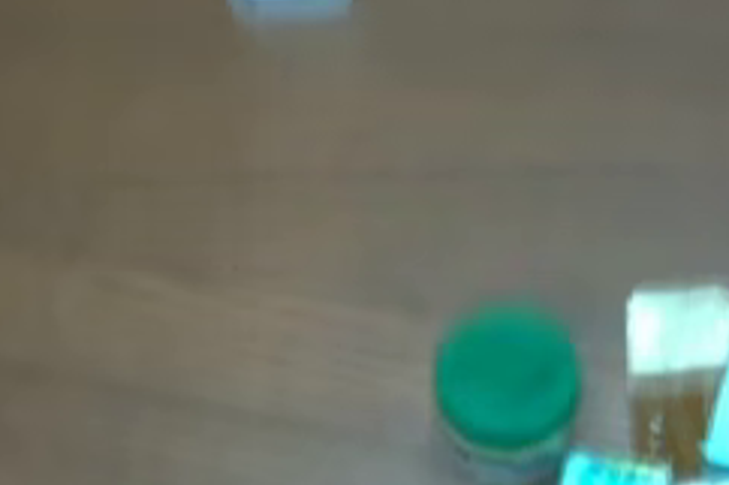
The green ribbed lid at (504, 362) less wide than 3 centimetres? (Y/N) N
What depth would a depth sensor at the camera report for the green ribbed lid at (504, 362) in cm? 44.3 centimetres
